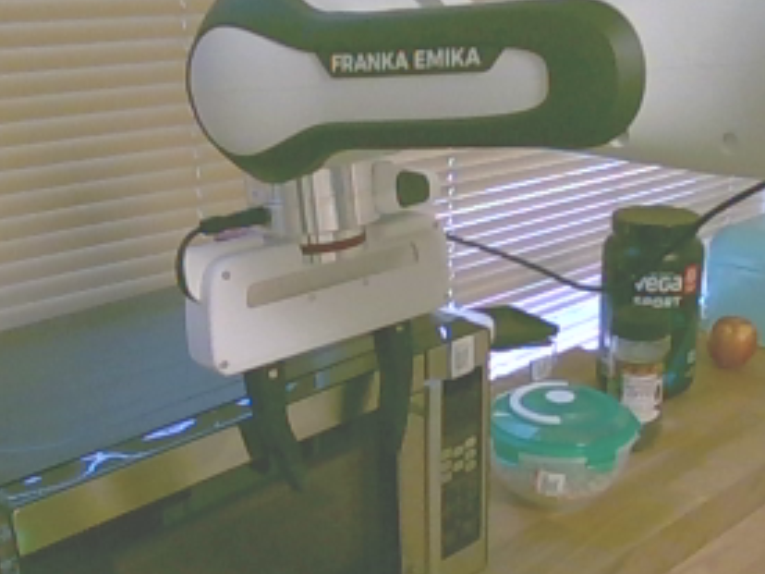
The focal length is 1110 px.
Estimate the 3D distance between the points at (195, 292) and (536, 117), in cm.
28.8
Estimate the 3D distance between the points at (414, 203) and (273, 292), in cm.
11.5
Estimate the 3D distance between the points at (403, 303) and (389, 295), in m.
0.01
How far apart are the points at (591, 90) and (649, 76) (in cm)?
2.4
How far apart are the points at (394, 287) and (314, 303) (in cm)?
6.7
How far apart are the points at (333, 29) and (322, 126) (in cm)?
4.4
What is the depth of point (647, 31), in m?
0.45
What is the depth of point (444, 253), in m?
0.78
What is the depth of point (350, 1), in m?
0.57
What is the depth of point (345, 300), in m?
0.74
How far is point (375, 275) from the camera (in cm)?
75.4
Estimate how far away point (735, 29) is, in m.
0.44
